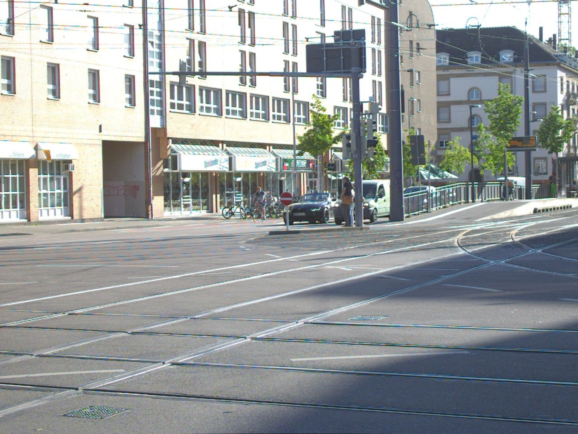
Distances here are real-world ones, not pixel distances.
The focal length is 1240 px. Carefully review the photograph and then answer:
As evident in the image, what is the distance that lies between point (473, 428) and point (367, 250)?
696 inches

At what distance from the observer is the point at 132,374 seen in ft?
31.0

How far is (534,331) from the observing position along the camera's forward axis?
11.9 metres

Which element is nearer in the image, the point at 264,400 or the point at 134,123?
the point at 264,400

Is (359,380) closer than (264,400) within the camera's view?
No

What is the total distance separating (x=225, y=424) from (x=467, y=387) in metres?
2.14

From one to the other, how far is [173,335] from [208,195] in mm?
67233

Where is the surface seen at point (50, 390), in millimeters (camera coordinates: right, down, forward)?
(-1676, 1206, 8686)

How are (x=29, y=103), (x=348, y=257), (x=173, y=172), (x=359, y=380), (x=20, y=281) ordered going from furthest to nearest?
(x=173, y=172) → (x=29, y=103) → (x=348, y=257) → (x=20, y=281) → (x=359, y=380)

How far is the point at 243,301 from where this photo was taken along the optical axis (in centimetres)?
1475

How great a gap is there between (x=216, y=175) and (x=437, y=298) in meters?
65.0

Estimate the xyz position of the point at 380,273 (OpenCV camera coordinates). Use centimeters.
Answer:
(140, 86, 1883)

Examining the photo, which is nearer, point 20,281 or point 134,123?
point 20,281

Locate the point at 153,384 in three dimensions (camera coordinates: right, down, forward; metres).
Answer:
(-0.99, 1.21, 9.04)

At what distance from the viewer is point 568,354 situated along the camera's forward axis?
33.8ft

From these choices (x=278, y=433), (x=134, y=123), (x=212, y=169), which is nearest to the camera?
(x=278, y=433)

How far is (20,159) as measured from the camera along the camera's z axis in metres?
58.2

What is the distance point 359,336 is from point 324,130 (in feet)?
223

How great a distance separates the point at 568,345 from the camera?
36.1ft

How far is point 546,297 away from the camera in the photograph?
14.9 meters

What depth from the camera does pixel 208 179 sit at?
257 feet

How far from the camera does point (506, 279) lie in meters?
17.4

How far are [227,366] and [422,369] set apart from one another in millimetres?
1536
